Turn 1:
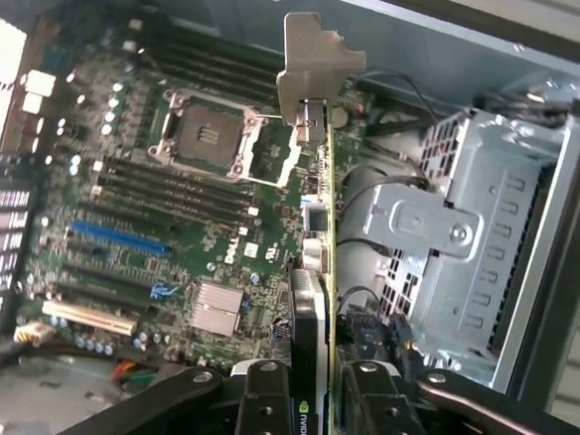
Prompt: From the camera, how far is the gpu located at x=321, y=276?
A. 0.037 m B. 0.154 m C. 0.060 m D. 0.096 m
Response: B. 0.154 m

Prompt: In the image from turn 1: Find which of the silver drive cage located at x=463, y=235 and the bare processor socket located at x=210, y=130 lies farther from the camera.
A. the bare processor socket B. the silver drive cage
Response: A. the bare processor socket

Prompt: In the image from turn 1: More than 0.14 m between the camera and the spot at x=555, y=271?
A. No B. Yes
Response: B. Yes

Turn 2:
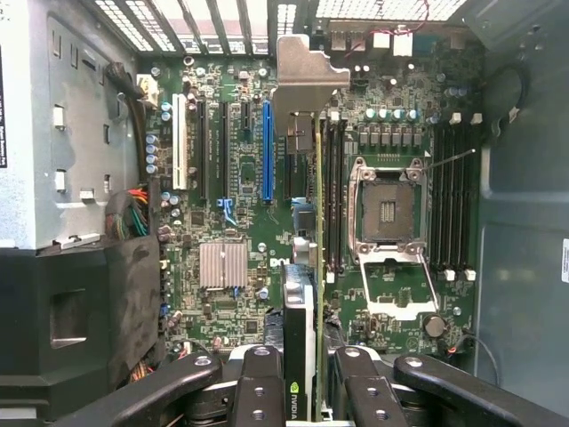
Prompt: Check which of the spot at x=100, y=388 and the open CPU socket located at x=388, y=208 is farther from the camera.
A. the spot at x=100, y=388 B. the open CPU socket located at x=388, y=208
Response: B. the open CPU socket located at x=388, y=208

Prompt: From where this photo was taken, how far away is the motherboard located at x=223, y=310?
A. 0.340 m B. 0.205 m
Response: A. 0.340 m

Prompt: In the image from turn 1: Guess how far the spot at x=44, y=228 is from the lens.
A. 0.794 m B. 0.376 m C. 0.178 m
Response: B. 0.376 m

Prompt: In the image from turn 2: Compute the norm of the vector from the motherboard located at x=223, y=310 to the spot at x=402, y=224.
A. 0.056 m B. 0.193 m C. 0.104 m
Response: B. 0.193 m

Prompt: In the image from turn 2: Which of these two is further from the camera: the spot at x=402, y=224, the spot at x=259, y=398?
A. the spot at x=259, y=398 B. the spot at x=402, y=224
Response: B. the spot at x=402, y=224

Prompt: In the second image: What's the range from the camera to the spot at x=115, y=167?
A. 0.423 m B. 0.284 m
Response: B. 0.284 m

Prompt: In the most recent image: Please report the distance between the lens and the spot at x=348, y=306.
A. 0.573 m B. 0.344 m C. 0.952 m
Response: B. 0.344 m

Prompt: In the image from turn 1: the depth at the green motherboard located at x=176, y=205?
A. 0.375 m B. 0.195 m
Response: A. 0.375 m

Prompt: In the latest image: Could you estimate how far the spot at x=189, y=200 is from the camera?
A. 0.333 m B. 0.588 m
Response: A. 0.333 m

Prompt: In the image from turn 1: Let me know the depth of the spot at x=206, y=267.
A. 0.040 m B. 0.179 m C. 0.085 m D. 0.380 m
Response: D. 0.380 m

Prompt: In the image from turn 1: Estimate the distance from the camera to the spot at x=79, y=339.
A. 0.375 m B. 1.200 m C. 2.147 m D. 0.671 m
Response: A. 0.375 m

